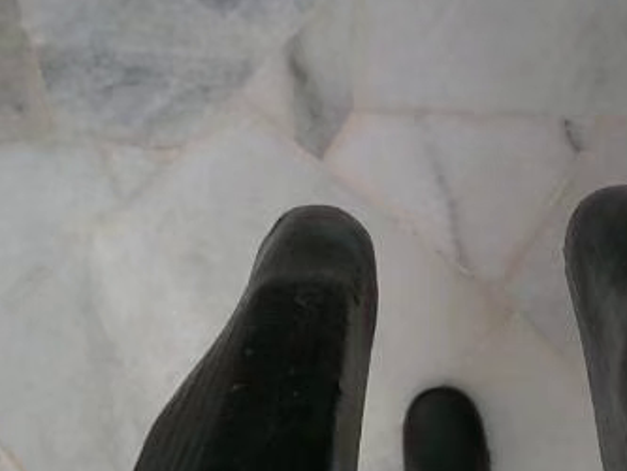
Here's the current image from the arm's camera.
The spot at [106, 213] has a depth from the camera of 72 centimetres.
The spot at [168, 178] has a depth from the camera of 72 centimetres.
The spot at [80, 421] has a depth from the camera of 70 centimetres.
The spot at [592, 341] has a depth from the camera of 11 centimetres.
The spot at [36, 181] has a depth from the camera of 74 centimetres.
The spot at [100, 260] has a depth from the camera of 72 centimetres.
